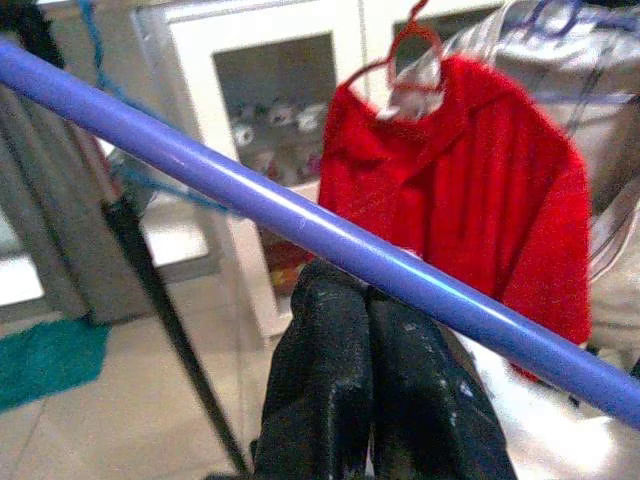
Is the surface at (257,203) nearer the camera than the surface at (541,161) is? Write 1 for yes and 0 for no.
1
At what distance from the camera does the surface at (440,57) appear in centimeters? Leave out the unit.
36
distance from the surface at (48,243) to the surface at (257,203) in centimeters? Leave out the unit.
125
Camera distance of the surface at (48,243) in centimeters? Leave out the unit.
109
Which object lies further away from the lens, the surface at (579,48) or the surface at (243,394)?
surface at (243,394)
